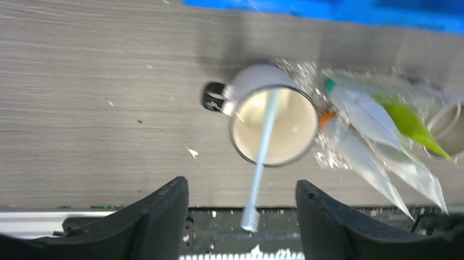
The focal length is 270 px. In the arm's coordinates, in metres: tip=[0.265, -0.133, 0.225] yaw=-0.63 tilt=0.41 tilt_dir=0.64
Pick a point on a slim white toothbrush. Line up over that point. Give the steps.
Slim white toothbrush: at (250, 215)
Going straight down, the gripper lands at: (225, 110)
Gap right in the image: about 0.017 m
Gap up in the image: about -0.088 m
Image right, in the arm's axes = (cos(yaw), sin(yaw)) = (cos(-0.63), sin(-0.63)) = (0.808, -0.589)
Image up, in the arm's axes = (-sin(yaw), cos(yaw)) = (0.589, 0.808)
Move = gap right * image right + gap up * image up = 0.017 * (0.808, -0.589) + (-0.088) * (0.589, 0.808) = (-0.038, -0.081) m
Target = tip + move = (0.265, -0.133) + (-0.038, -0.081) = (0.227, -0.214) m
Length of the move = sqrt((-0.038)^2 + (-0.081)^2) = 0.089 m
Lined up before moving (within 0.02 m)? 0.089 >= 0.02, so no
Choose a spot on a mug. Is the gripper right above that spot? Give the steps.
Mug: at (237, 99)
Going straight down, the gripper lands at: (225, 110)
Gap right in the image: about 0.011 m
Gap up in the image: about 0.010 m
Image right, in the arm's axes = (cos(yaw), sin(yaw)) = (cos(-0.63), sin(-0.63)) = (0.808, -0.589)
Image up, in the arm's axes = (-sin(yaw), cos(yaw)) = (0.589, 0.808)
Move = gap right * image right + gap up * image up = 0.011 * (0.808, -0.589) + 0.010 * (0.589, 0.808) = (0.015, 0.002) m
Target = tip + move = (0.265, -0.133) + (0.015, 0.002) = (0.280, -0.131) m
Length of the move = sqrt(0.015^2 + 0.002^2) = 0.015 m
Lined up (within 0.02 m)? 0.015 < 0.02, so yes
